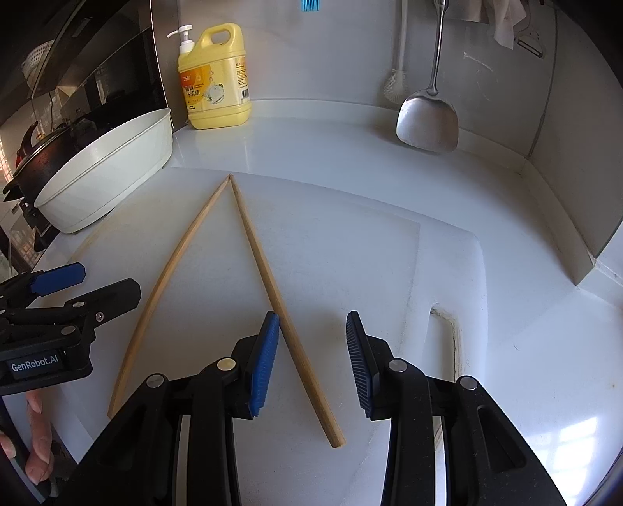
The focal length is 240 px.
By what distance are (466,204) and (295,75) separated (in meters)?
0.37

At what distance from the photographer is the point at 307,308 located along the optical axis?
137 millimetres

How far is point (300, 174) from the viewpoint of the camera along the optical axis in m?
0.25

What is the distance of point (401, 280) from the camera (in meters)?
0.15

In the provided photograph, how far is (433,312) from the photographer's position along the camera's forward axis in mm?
134

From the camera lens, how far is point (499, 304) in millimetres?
144

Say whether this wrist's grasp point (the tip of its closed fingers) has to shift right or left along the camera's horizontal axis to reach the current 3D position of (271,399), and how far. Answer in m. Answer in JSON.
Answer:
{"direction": "left", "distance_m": 0.022}

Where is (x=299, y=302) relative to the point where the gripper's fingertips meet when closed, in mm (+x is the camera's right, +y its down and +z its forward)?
(-9, -15, 10)

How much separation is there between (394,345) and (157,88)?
62.1 centimetres

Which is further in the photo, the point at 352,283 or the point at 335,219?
the point at 335,219

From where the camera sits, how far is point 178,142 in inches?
14.24

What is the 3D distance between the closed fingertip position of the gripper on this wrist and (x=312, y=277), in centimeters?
3.6

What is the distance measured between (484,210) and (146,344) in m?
0.34

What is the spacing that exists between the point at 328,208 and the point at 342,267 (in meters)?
0.06

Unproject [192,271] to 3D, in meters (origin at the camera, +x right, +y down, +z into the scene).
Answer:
(-0.086, 0.004, 0.155)

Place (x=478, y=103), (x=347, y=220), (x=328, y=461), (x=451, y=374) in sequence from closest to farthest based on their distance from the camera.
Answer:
(x=328, y=461) → (x=451, y=374) → (x=347, y=220) → (x=478, y=103)

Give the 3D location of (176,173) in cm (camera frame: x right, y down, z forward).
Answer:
(-17.6, -12.0, 25.7)

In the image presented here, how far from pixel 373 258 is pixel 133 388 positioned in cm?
17.8

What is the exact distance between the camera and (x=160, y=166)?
10.89 inches

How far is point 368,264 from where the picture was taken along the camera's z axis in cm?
15.7

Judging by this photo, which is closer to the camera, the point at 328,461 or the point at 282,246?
the point at 328,461

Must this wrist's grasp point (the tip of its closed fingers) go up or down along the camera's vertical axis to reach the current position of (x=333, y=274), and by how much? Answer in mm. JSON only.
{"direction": "up", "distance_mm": 31}

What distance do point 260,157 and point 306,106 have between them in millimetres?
195

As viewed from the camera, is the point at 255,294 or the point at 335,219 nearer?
the point at 255,294

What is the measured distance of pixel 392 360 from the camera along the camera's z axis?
0.08m

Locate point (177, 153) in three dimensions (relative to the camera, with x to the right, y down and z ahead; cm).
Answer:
(-22.6, -18.6, 32.1)

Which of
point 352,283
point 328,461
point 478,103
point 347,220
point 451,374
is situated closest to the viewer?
point 328,461
